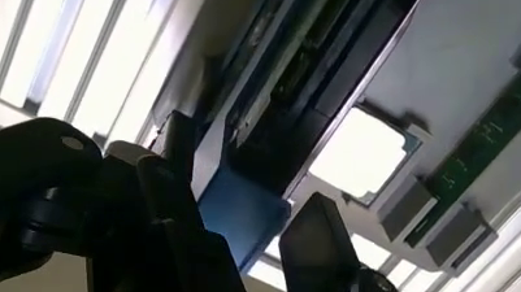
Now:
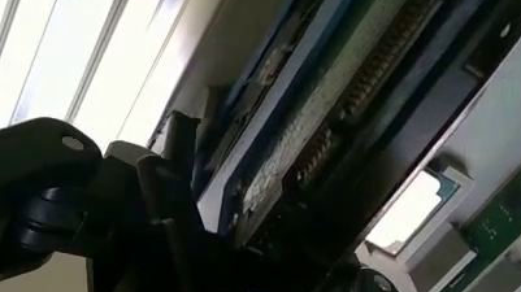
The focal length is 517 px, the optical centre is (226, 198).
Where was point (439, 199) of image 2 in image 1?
[405, 153]
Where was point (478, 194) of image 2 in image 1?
[439, 149]
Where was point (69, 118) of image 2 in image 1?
[80, 92]
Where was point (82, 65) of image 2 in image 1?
[93, 41]
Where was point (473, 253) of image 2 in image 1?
[435, 200]
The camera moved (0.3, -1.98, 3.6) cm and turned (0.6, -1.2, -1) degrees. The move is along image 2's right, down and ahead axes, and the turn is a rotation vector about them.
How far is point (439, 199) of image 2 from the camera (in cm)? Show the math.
Match in image 1: (405, 153)
Lens distortion: small
Without the rotation = (405, 153) rotated by (-0.6, 1.2, 1) degrees = (418, 161)
Parallax in y = 161 - 199 = -38 px
Pixels from centre = 161 - 198 = -37 px
Depth = (focal length * move down - pixels from centre * move ahead) / parallax = (517 * (-1.98) - (-37) * 3.6) / (-38) = (-1023.66 - (-133.2)) / (-38) = -890.46 / (-38) = 23.4 cm
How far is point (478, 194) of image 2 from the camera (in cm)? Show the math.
Match in image 1: (439, 149)
Lens distortion: small
Without the rotation = (439, 149) rotated by (-0.6, 1.2, 1) degrees = (452, 158)
Parallax in y = 158 - 194 = -36 px
Pixels from centre = 158 - 198 = -40 px
Depth = (focal length * move down - pixels from centre * move ahead) / parallax = (517 * (-1.98) - (-40) * 3.6) / (-36) = (-1023.66 - (-144)) / (-36) = -879.66 / (-36) = 24.4 cm
